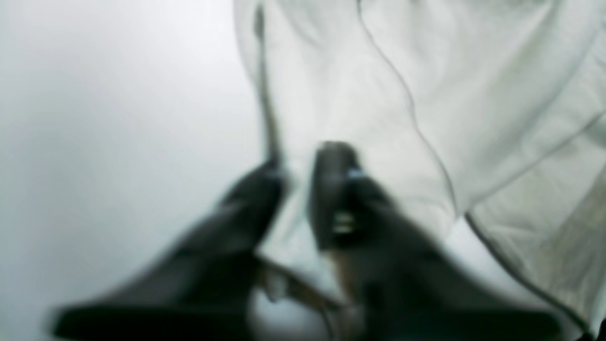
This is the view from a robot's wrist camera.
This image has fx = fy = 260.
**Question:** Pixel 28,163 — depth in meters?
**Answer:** 0.086

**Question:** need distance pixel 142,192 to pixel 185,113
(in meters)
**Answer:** 0.034

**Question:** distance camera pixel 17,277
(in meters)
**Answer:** 0.087

